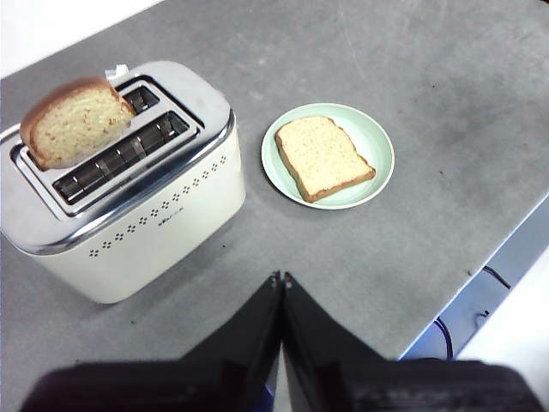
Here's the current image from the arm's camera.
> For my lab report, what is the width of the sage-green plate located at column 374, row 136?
about 20.7 centimetres
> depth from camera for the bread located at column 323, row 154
about 59.5 centimetres
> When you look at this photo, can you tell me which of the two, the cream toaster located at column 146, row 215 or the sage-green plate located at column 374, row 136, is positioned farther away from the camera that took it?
the sage-green plate
